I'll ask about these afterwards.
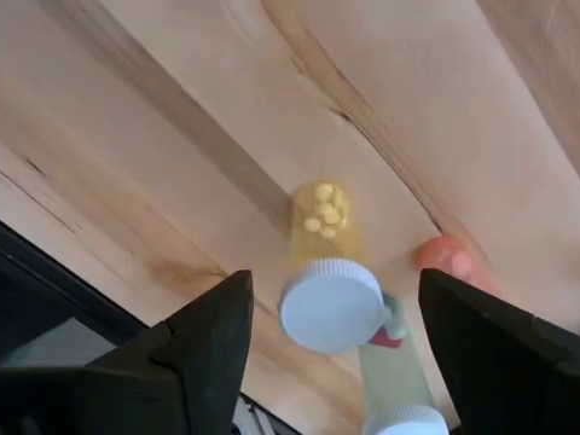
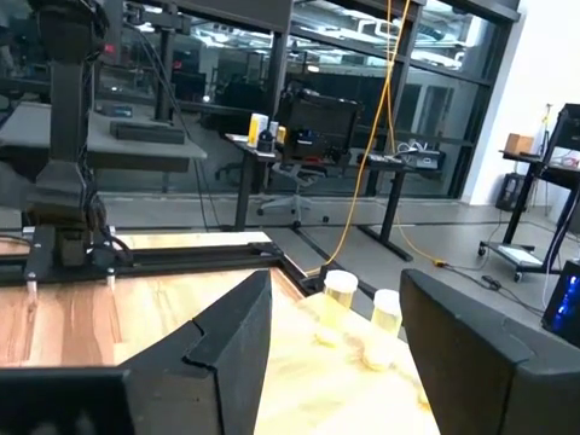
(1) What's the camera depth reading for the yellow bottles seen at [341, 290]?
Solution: approx. 0.327 meters
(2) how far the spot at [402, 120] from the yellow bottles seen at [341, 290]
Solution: approx. 4.909 meters
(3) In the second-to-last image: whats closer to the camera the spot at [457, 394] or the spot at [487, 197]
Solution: the spot at [457, 394]
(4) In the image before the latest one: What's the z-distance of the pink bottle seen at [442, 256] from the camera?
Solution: approx. 0.154 meters
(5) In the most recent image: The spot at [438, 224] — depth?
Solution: approx. 4.668 meters
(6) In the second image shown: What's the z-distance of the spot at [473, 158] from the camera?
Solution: approx. 5.529 meters
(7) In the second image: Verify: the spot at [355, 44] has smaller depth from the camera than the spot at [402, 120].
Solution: yes
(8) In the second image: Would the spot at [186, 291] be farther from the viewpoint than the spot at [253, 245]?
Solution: no
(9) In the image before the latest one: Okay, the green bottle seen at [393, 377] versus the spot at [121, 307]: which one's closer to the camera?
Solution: the green bottle seen at [393, 377]
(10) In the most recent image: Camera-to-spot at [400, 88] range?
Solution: approx. 4.614 meters
